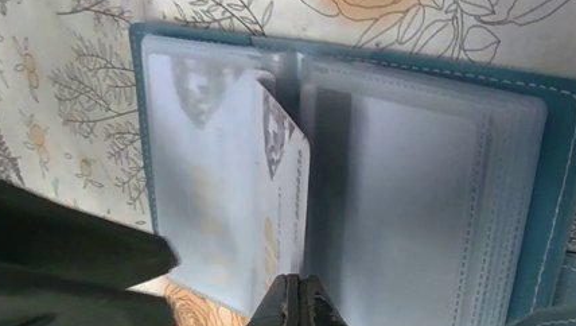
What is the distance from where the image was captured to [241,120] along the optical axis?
0.588 feet

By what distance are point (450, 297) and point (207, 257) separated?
3.89 inches

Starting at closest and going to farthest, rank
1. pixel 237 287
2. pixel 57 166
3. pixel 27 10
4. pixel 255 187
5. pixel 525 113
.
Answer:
pixel 525 113
pixel 255 187
pixel 237 287
pixel 27 10
pixel 57 166

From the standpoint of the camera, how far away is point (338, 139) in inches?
6.09

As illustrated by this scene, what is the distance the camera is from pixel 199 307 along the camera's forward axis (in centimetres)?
24.4

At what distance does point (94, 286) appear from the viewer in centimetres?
16.9

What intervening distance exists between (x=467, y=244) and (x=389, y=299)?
31 millimetres

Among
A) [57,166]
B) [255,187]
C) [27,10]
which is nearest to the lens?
[255,187]

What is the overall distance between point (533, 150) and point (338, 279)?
6.7 centimetres

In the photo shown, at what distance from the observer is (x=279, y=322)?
104 mm

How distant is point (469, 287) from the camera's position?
0.454 ft

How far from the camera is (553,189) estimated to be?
13.1cm

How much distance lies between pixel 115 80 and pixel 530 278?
17.7 cm

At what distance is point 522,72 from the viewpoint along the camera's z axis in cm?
13.5

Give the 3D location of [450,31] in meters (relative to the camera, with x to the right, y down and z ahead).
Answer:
(0.040, -0.032, 0.145)

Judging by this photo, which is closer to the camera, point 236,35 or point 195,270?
point 236,35

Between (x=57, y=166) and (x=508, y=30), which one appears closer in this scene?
(x=508, y=30)

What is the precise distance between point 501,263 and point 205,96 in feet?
0.341

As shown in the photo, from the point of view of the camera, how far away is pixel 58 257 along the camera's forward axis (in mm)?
196

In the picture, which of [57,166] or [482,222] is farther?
[57,166]

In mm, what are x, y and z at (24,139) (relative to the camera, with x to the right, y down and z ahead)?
(-138, -12, 310)

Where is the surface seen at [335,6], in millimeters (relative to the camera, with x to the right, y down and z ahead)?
(13, -43, 165)

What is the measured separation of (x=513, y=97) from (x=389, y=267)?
0.177 ft
